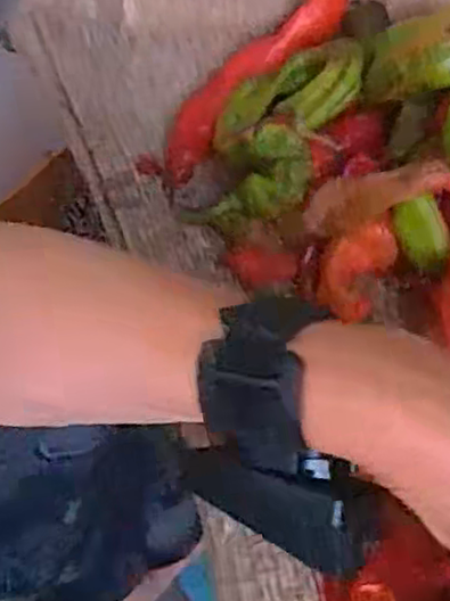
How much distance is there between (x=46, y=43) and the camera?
17.15 inches

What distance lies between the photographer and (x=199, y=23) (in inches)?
17.82

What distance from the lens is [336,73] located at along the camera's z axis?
14.89 inches

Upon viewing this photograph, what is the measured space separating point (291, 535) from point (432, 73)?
21.2 cm

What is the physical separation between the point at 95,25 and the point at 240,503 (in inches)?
11.64

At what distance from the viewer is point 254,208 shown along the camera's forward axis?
392mm

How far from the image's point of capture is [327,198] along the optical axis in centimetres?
38.9

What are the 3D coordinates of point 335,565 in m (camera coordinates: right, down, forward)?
(0.037, 0.089, 0.263)

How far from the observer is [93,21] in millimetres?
445

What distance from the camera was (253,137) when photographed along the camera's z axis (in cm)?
38.1

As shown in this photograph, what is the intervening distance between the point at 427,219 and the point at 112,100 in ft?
0.63

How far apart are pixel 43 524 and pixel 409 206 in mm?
242

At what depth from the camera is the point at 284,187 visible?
0.38m

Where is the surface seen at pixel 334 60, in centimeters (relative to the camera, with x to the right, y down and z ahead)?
(5.4, -11.9, 38.5)

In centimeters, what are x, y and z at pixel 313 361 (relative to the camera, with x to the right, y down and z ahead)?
(2.7, 1.8, 23.6)

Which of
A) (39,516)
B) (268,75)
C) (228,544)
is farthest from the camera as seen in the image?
(268,75)

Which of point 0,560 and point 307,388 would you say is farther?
point 0,560

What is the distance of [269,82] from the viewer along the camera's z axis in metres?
0.42

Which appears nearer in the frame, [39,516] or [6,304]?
[6,304]

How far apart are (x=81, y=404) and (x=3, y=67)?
1.613 feet

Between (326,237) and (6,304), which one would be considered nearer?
(6,304)

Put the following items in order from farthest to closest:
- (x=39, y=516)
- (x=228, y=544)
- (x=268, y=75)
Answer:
(x=268, y=75), (x=39, y=516), (x=228, y=544)
